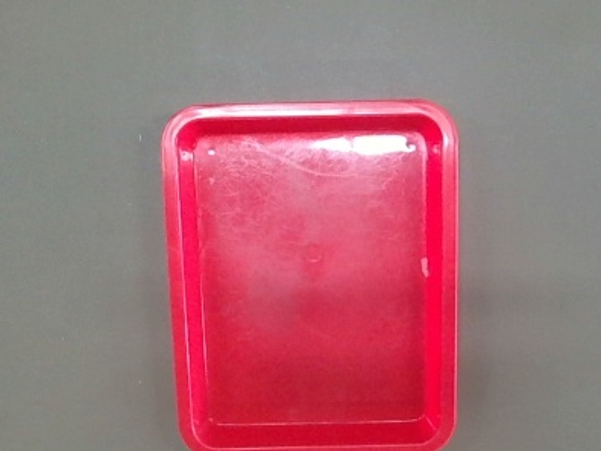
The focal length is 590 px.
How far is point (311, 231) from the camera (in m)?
0.563
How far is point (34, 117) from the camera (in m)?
0.552
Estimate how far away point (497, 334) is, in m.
0.578
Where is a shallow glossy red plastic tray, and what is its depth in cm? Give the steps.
Pixel: (310, 213)
Endpoints: (170, 284), (455, 277)
Size in the image = sqrt((455 - 170)^2 + (284 - 277)^2) = 285 px
Physical size: about 26.4 cm
Distance from the camera = focal length * physical size / size in the image = 590 * 26.4 / 285 = 54.7 cm
